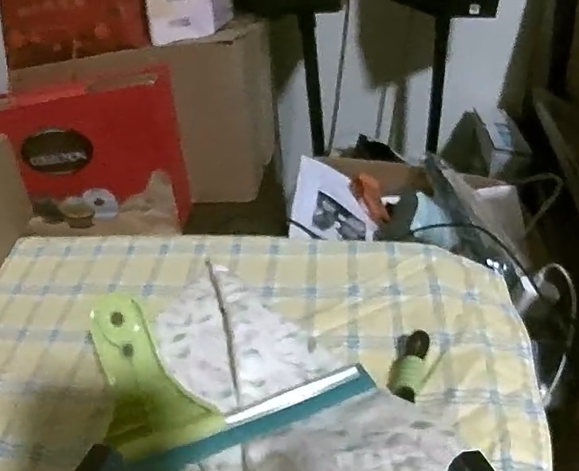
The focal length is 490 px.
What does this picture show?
It shows a surface covered with a yellow and blue checked cloth, holding a light patterned fabric item, a green tool with a teal blade edge and a small green and black object, with a red box, cardboard boxes and cables in the background.
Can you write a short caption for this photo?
A green scraper-like tool and a patterned cloth item lie on a yellow checked cloth, with boxes behind.
Estimate the camera's range to the point at pixel 326,468.
195 mm
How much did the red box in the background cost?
I can't tell what the red box cost from this photo.
